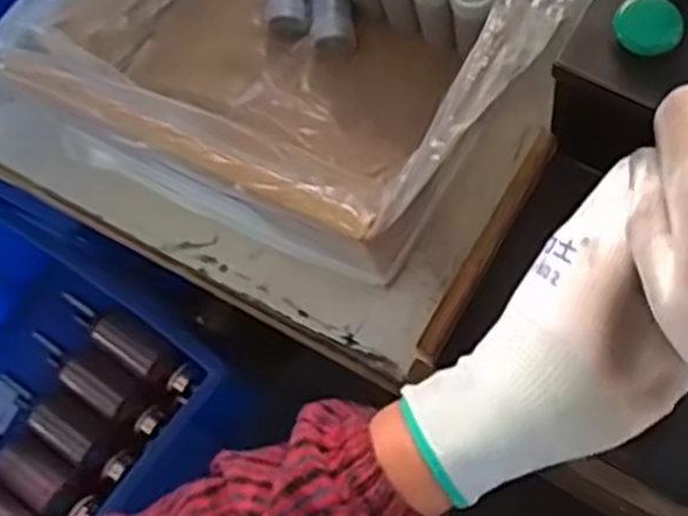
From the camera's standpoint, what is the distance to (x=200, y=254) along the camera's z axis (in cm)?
56.7

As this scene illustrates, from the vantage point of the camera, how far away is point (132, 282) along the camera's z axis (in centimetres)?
116.0

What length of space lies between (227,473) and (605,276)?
0.561ft

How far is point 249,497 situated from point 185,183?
299 mm

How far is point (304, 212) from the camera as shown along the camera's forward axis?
0.446 metres

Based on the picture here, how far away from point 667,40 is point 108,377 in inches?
28.13

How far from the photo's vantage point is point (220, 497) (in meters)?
0.353

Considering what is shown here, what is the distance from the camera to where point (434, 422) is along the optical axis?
0.325 metres

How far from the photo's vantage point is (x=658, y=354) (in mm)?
299

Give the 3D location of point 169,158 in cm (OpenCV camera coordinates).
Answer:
(-9.2, -5.6, 46.6)

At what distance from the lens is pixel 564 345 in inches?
12.14

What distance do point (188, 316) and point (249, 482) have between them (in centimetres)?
90.7

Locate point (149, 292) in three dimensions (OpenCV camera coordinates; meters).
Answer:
(-0.252, 0.042, 1.178)

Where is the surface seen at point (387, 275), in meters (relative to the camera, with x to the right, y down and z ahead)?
(0.029, 0.010, 0.500)

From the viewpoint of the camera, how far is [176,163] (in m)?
0.466

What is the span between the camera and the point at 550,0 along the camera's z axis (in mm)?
463

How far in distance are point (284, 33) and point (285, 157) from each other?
0.121 metres
